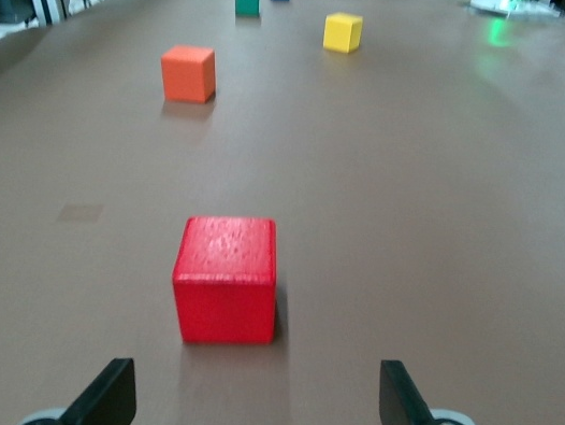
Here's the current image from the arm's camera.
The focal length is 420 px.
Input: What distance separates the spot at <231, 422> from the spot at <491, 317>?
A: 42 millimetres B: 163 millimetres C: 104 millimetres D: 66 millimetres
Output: B
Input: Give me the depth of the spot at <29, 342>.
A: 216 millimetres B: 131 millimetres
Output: A
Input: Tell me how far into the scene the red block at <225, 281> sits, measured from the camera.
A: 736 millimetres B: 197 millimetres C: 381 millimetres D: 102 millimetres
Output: B
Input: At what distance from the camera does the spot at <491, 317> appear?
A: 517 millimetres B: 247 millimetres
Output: B
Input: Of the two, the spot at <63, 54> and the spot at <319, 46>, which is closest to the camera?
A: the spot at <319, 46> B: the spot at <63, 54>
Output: B
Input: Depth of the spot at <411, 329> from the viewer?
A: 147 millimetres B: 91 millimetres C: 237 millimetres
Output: C
